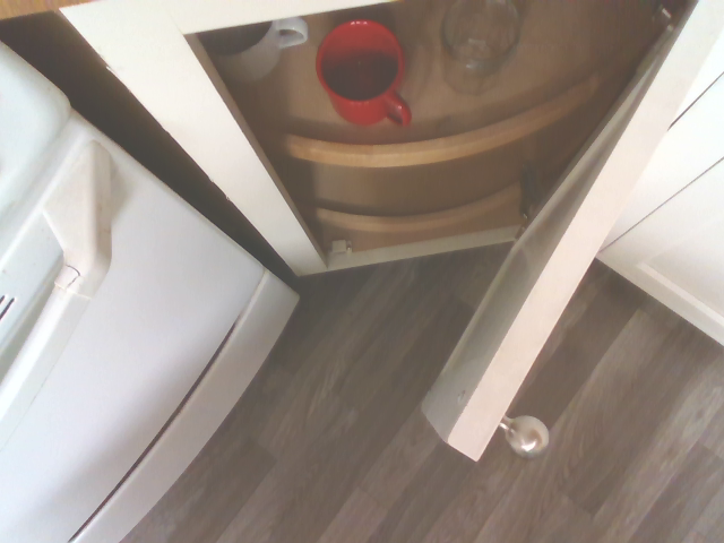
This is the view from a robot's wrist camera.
Input: Along the viewing direction, how far away is pixel (222,367)? Give it in cm.
Output: roughly 88.1 cm
Input: How far off is pixel (464,477) from whoever took this picture? Give it in cm.
Output: roughly 110.0 cm
Input: What's the camera depth reading for the white mug at (263,51)? Give it in cm.
Output: roughly 73.2 cm
Input: Quick one: the red mug at (360,74) nearer the lens than pixel (567,324)? Yes or no?
Output: yes
Input: Can you tell how far pixel (522,140) is from the camera? Give it in cm.
Output: roughly 101.8 cm
Input: Tell me how far into the scene pixel (329,203) sits, measured from the camera. Give it in cm.
Output: roughly 104.6 cm
